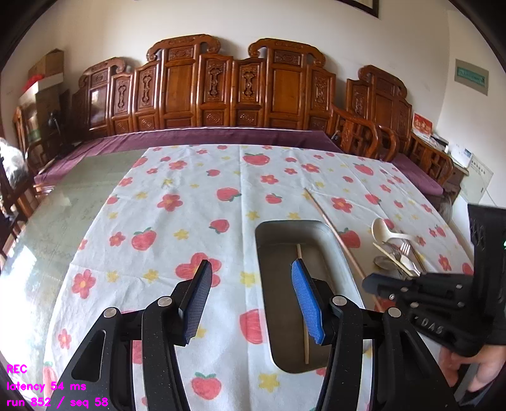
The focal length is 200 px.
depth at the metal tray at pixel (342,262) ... 24.2 centimeters.
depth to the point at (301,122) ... 116.7 centimeters.
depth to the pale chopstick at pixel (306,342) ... 20.1 centimeters.
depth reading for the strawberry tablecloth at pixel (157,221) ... 34.1 centimeters.
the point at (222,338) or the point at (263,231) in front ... The point at (222,338).
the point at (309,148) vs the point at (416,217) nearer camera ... The point at (416,217).
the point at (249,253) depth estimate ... 30.5 centimeters.
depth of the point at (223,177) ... 46.8 centimeters.
